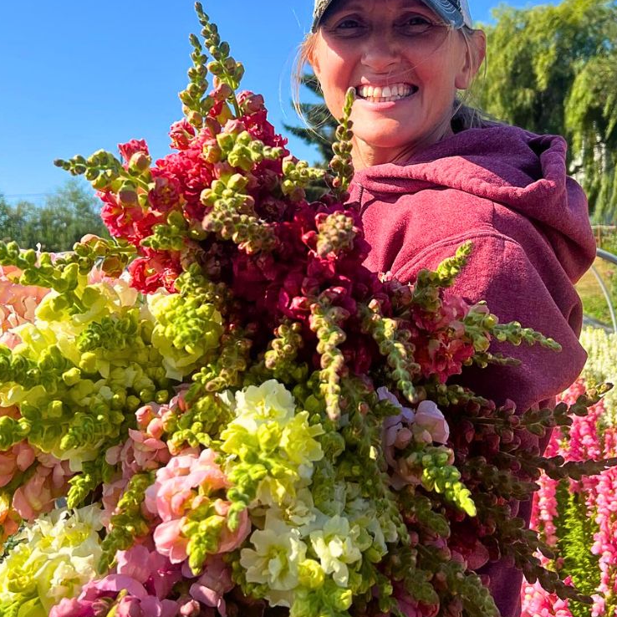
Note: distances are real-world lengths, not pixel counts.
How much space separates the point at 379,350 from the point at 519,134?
2.43 ft

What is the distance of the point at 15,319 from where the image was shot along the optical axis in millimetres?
747

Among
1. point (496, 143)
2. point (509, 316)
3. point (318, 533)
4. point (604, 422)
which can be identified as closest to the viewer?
point (318, 533)

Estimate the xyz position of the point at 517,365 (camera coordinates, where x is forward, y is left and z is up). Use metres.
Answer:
(0.84, -0.27, -0.07)

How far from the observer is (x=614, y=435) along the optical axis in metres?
2.81

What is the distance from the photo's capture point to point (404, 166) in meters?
1.12

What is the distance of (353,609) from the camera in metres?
0.69

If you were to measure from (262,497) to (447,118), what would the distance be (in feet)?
3.11

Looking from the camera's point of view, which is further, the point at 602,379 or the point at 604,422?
the point at 602,379

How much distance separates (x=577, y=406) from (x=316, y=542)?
40cm

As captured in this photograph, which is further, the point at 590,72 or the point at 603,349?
the point at 590,72

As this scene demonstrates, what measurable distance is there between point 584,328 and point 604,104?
42.5ft

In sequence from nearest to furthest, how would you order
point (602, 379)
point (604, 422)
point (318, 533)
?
point (318, 533) → point (604, 422) → point (602, 379)

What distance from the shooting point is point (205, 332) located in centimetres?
68

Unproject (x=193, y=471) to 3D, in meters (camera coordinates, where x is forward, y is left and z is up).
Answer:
(0.63, 0.11, -0.16)

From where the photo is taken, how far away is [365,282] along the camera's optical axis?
71 cm

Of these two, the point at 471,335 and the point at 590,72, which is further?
the point at 590,72

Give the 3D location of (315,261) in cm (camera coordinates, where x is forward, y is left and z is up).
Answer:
(67, -1, 5)

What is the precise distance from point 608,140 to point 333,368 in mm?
20237

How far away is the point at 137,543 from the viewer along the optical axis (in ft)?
2.18

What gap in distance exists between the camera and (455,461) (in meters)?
0.78

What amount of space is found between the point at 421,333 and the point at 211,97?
1.23ft

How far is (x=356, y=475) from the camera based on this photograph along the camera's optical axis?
2.23ft
